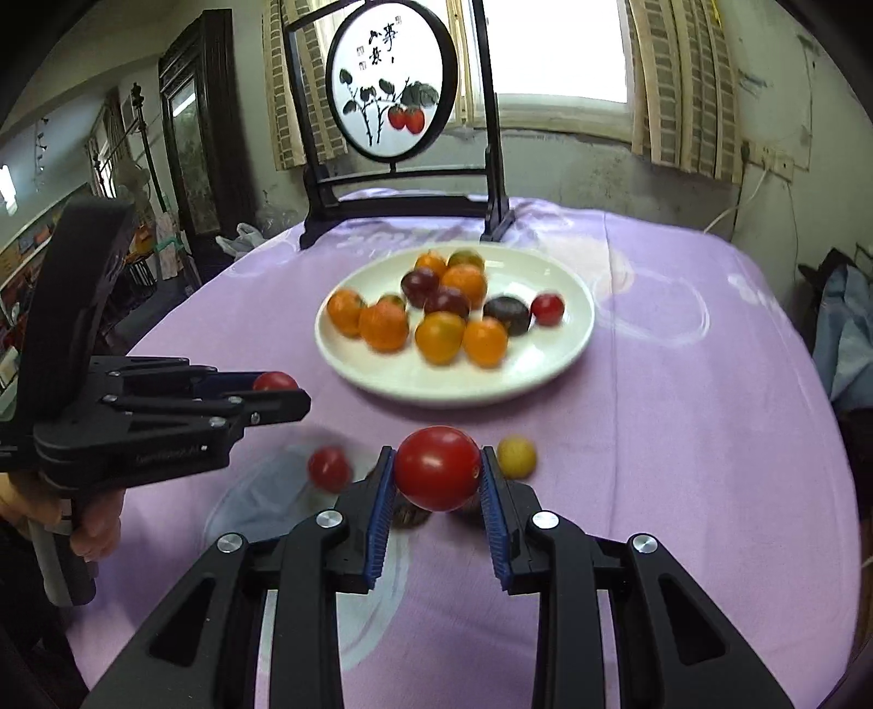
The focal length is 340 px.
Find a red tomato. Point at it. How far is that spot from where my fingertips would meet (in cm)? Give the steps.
Where the fingertips would meet: pixel (441, 463), depth ≈ 12.9 cm
Red tomato: pixel (437, 463), depth ≈ 10.2 cm
Forward = object depth - fingertip depth = 10.2 - 12.9 = -2.7 cm
Right of the fingertips ≈ -0.1 cm
Down from the fingertips ≈ -0.8 cm
Distance = √(forward² + right² + down²) = √((-2.7)² + (-0.1)² + (-0.8)²) = 2.8 cm
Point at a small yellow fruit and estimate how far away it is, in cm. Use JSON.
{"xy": [516, 454], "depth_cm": 19.4}
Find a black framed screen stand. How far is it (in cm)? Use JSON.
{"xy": [416, 99], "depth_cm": 35.4}
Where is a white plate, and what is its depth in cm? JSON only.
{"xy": [538, 355], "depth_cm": 27.1}
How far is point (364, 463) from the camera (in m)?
0.222
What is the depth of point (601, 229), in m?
0.434
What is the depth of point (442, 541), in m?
0.177
